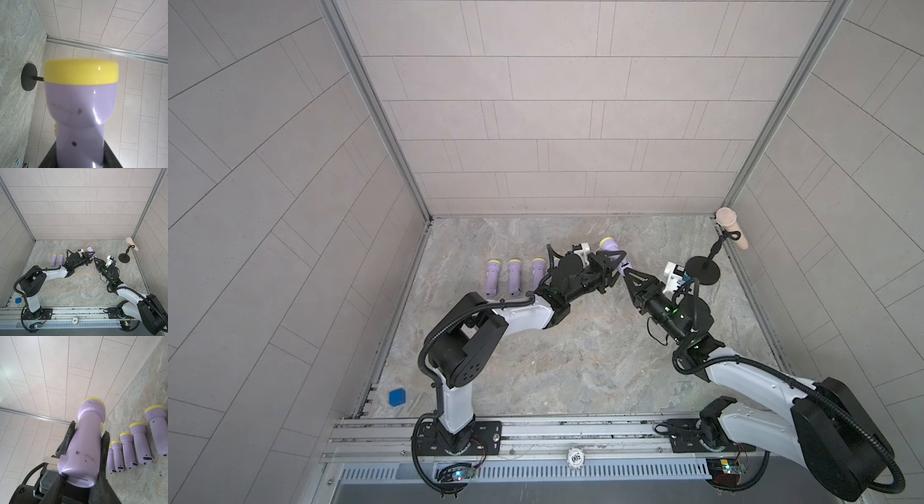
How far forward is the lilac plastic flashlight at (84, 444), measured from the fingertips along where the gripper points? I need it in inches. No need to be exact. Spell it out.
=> One inch.
